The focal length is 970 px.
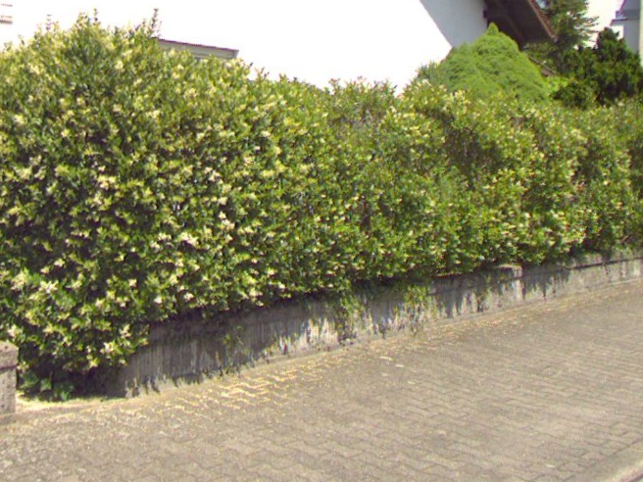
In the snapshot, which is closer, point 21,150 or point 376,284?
point 21,150

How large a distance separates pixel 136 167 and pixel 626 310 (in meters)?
6.21

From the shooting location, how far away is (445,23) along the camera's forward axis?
16775mm

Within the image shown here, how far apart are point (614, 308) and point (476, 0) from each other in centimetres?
873

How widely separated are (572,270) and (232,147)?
5.87 m

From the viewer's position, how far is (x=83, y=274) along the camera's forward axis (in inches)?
215

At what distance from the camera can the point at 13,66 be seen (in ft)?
18.6

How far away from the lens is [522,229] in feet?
30.6

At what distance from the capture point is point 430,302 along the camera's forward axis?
323 inches

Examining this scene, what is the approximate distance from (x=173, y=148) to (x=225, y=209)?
67cm

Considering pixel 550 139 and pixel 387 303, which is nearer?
pixel 387 303

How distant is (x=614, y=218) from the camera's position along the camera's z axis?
460 inches

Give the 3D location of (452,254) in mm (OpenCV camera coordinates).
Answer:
(1010, 89, 8451)

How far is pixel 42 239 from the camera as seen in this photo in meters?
5.47

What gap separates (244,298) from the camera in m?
6.26

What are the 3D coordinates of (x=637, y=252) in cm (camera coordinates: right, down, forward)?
(343, 9, 1227)

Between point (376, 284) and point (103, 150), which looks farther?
point (376, 284)

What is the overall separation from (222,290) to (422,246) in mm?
2510

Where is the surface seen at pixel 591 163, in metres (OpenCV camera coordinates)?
(2.80, -0.84, 11.50)

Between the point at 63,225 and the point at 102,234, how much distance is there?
297 mm

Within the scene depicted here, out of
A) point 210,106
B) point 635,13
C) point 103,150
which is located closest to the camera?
point 103,150

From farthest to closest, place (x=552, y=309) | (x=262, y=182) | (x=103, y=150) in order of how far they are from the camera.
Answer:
(x=552, y=309), (x=262, y=182), (x=103, y=150)

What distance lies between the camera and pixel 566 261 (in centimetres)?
1052
